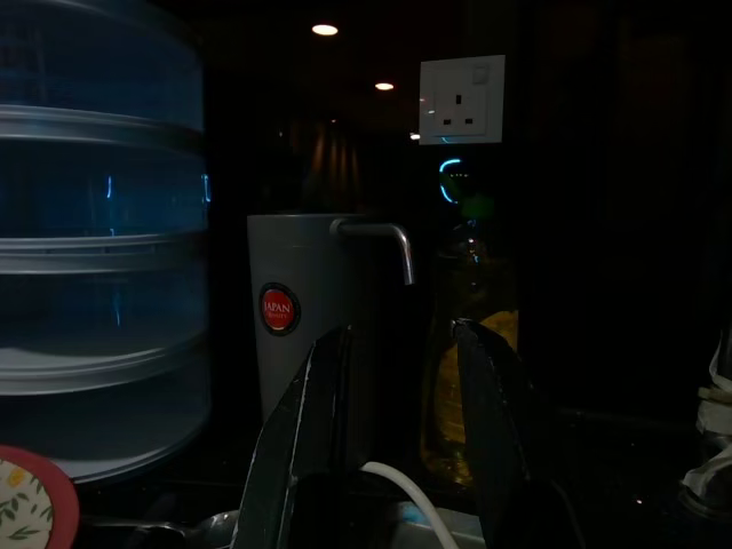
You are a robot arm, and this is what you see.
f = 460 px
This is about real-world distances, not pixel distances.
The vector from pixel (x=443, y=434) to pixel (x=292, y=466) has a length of 15.5 inches.
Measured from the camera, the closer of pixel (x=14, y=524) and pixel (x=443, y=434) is pixel (x=14, y=524).
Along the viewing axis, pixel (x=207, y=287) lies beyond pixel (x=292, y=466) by 17.0 inches.
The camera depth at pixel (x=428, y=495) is 16.0 inches.
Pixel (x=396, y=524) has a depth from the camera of 15.3 inches.
